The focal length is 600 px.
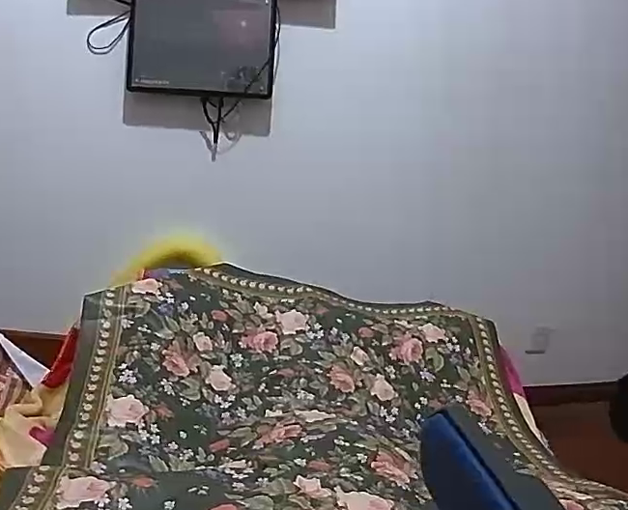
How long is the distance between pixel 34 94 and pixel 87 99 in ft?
0.52

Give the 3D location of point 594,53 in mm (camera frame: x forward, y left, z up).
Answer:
(1813, -1004, 666)

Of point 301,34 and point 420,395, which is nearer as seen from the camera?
point 420,395

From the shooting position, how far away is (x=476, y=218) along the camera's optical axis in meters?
1.86

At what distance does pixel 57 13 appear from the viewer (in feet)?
4.83

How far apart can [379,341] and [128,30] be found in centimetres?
107.0

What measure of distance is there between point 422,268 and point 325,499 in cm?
140.4

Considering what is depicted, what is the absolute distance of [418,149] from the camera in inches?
69.53

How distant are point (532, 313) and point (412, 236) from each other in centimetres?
56.7

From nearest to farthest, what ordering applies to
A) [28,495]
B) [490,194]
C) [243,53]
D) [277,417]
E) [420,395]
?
[28,495] < [277,417] < [420,395] < [243,53] < [490,194]

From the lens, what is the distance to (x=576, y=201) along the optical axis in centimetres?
192.1

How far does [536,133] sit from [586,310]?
2.255 feet

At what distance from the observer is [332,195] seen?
175.2cm

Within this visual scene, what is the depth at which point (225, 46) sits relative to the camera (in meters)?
1.52

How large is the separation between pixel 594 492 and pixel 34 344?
100.9cm

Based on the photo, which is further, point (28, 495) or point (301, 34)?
point (301, 34)

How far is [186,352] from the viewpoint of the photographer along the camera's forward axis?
858 mm

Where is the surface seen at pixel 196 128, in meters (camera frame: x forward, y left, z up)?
(1.630, 0.325, 0.357)

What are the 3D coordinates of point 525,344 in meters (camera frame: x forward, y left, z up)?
(2.027, -0.768, -0.313)

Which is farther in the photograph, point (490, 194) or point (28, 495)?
point (490, 194)

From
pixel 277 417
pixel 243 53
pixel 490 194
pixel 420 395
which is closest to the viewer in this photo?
pixel 277 417

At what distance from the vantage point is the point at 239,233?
1.73 m

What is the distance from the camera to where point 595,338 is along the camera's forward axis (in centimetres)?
209.5
